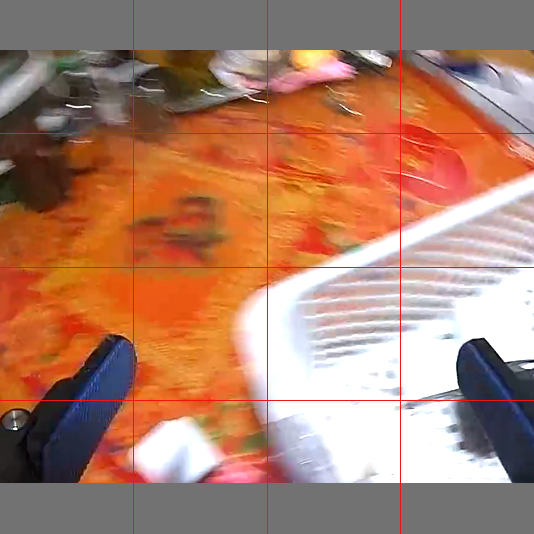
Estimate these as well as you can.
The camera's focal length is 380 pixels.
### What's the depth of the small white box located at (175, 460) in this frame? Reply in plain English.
The camera is separated from the small white box located at (175, 460) by 226mm.

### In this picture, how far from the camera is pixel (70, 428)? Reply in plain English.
In this image, the depth of pixel (70, 428) is roughly 75mm.

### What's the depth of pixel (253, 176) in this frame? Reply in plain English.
The picture puts pixel (253, 176) at a depth of 443mm.

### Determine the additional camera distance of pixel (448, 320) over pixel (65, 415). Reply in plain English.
Pixel (448, 320) is more remote from the camera than pixel (65, 415) by 190mm.

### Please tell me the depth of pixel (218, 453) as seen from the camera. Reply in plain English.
From where the picture was taken, pixel (218, 453) is about 263mm away.

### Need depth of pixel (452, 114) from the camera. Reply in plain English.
From where the picture was taken, pixel (452, 114) is about 458mm away.

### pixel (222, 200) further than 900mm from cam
No

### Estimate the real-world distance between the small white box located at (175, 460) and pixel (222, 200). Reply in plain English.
The distance separating the small white box located at (175, 460) and pixel (222, 200) is roughly 290mm.

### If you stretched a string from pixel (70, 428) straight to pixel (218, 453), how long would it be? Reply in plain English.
The real-world distance between pixel (70, 428) and pixel (218, 453) is approximately 215mm.

